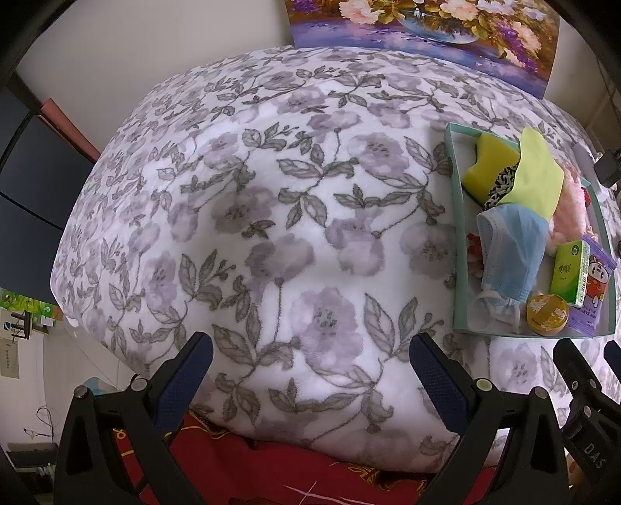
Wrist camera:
The distance between the camera and pixel [486, 227] comes out to 14.4 cm.
The estimated depth of the yellow sponge at [491, 161] from the camera is 18.0 cm.
The camera is separated from pixel [330, 413] by 17.7 cm.
Checking pixel [183, 142] against pixel [294, 159], the farther from the camera turns out to be pixel [183, 142].
Of pixel [495, 352] and pixel [126, 190], nearest the camera position is pixel [495, 352].
The distance from pixel [294, 159] to the yellow sponge at [491, 161] is 22.5 cm.
The camera depth at pixel [208, 252] is 24.3 cm.
